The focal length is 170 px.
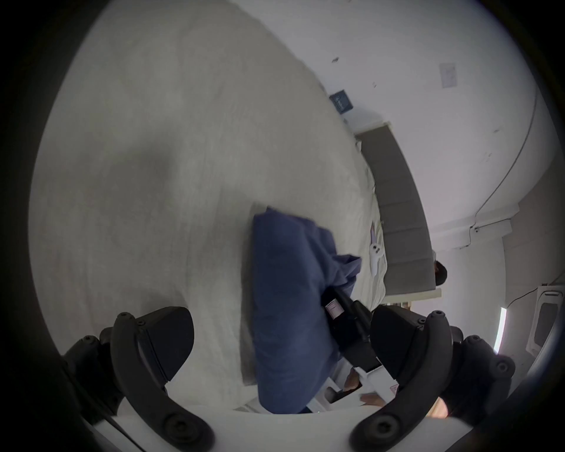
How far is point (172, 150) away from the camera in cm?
9.4

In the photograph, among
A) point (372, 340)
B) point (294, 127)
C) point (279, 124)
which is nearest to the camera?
point (372, 340)

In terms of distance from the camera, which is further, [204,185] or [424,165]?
[424,165]

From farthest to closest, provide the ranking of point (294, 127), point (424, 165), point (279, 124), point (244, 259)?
point (424, 165)
point (294, 127)
point (279, 124)
point (244, 259)

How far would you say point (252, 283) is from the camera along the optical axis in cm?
13.4

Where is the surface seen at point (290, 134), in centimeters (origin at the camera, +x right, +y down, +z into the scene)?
(1.2, -14.7, 24.0)

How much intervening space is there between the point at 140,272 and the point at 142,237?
0.065 ft

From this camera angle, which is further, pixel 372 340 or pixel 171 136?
pixel 171 136

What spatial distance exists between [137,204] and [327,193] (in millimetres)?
303

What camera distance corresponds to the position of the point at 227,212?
0.422 ft

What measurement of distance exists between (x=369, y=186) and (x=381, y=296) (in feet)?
1.909

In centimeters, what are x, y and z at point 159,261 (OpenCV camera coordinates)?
(-7.3, 2.1, 7.9)

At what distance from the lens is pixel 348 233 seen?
0.390m

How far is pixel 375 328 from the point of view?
2.90 inches

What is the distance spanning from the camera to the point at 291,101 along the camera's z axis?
27.4 cm

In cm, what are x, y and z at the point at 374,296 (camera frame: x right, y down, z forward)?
(36.8, 28.3, 57.3)

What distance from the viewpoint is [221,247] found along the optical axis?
119mm

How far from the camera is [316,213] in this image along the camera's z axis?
0.261 meters

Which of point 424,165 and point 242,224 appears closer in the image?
point 242,224

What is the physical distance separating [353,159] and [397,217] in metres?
0.396

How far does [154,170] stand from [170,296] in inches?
3.13

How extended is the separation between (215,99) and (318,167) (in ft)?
0.748

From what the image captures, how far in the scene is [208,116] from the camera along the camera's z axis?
4.76 inches
